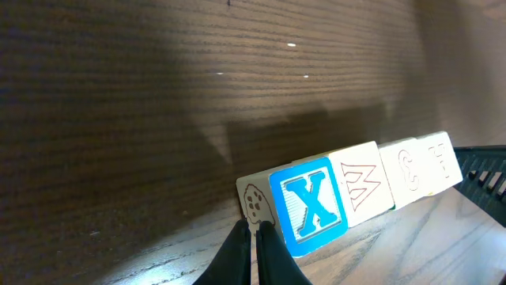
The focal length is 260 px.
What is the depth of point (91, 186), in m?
0.083
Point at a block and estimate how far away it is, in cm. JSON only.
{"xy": [443, 169], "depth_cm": 13.6}
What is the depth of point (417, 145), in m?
0.129
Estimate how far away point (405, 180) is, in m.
0.120
